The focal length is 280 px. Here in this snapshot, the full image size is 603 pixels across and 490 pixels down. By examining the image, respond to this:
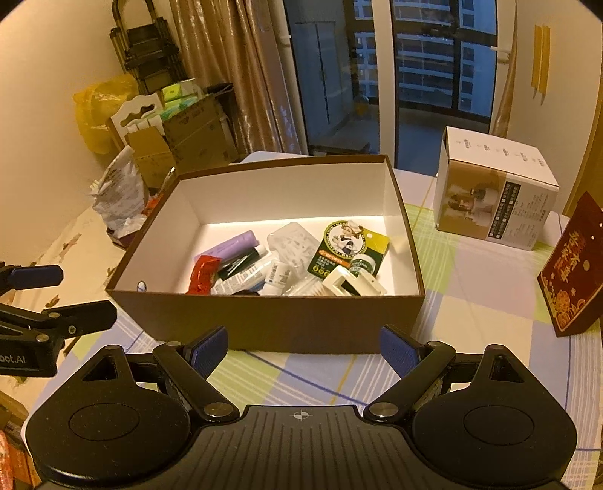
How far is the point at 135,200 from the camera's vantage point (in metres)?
1.029

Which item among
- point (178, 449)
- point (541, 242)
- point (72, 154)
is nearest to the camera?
point (178, 449)

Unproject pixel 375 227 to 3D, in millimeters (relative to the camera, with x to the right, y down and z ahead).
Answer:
(122, -54, 445)

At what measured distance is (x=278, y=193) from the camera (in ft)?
1.471

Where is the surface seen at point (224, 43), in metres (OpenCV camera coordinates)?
(-0.448, -1.281, 1.249)

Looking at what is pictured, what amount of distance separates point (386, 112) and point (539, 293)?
4.581ft

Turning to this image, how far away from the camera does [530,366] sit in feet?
0.810

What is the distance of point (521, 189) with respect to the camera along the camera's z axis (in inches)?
11.75

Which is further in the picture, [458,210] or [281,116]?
[281,116]

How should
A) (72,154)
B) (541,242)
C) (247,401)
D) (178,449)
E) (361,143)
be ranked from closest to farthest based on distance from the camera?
(178,449) < (247,401) < (541,242) < (72,154) < (361,143)

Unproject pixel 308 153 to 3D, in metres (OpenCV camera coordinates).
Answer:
(0.053, -0.759, 1.885)

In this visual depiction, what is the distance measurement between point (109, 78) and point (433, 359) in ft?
6.167

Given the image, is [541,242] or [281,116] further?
[281,116]

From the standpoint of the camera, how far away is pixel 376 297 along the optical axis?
0.224 m

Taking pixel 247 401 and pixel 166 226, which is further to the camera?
pixel 166 226

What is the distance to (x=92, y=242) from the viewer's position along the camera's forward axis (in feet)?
3.518

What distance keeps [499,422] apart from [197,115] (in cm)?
136.0

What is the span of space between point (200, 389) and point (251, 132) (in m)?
1.619

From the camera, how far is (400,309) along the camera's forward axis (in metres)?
0.233

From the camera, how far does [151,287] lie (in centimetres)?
36.5

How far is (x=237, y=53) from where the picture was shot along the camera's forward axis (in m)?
1.170

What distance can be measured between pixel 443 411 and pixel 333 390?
259 millimetres

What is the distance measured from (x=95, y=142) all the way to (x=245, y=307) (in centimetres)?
150.8
